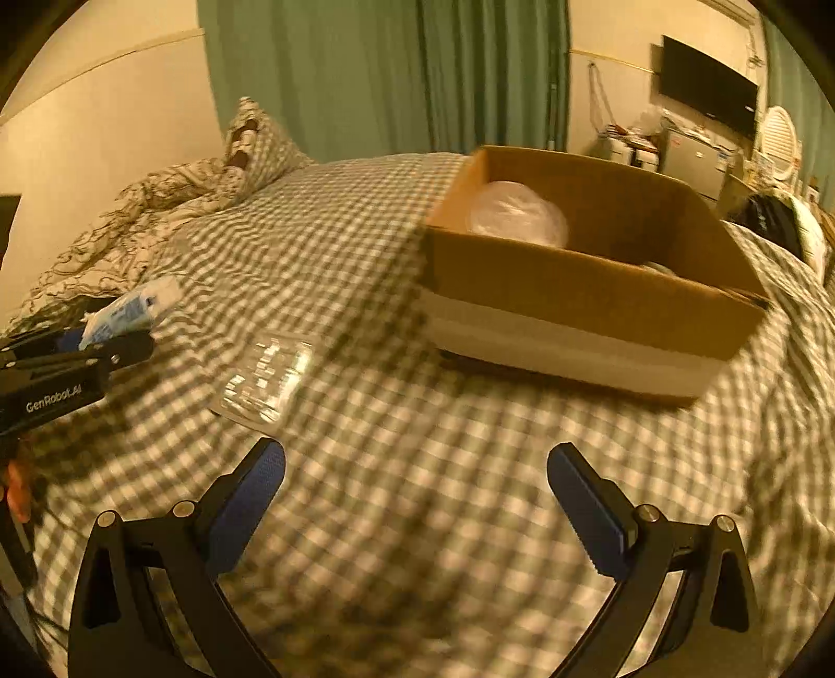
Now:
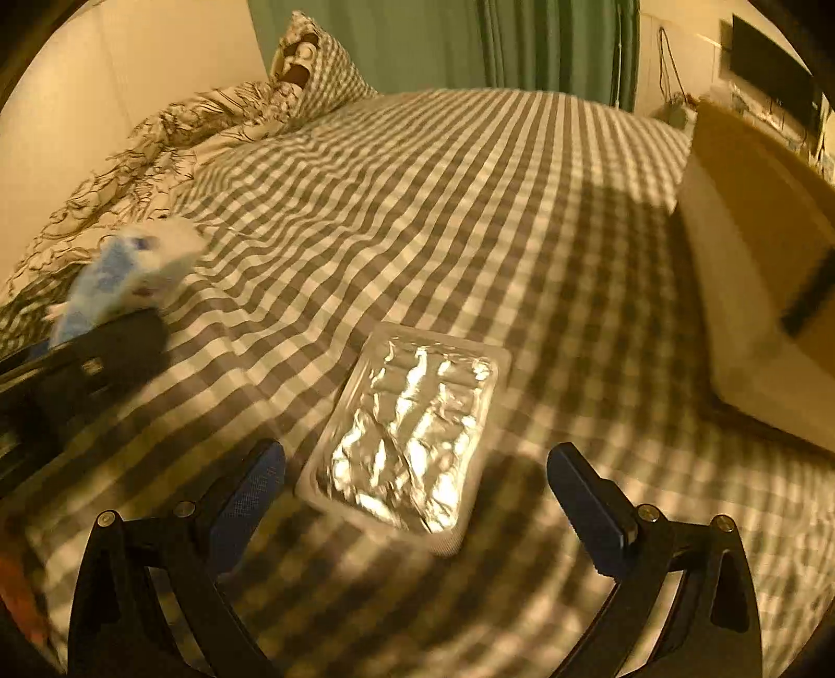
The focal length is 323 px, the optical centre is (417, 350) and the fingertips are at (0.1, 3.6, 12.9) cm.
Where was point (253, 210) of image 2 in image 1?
[206, 266]
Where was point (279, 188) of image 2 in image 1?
[223, 251]
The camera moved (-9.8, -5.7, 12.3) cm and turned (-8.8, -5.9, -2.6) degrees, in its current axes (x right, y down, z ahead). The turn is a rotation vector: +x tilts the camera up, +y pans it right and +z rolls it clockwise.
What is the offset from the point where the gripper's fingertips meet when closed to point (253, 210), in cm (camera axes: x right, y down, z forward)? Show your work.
In image 1: (206, 266)
Lens distortion: too large to triangulate
Estimated depth: about 22.3 cm
Right of the camera: about -13.5 cm
Down from the camera: about -11.5 cm
From the fingertips = (right, down, depth) - fingertips = (-13.5, -11.5, 22.3) - (0.1, 3.6, 12.9) = (-13.6, -15.1, 9.4) cm
Between the fingers? no
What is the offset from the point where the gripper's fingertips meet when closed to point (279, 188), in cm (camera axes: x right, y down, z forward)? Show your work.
In image 1: (223, 251)
Lens distortion: too large to triangulate
Estimated depth: about 24.0 cm
Right of the camera: about -12.2 cm
Down from the camera: about -14.3 cm
From the fingertips = (right, down, depth) - fingertips = (-12.2, -14.3, 24.0) - (0.1, 3.6, 12.9) = (-12.3, -17.9, 11.1) cm
Between the fingers? no
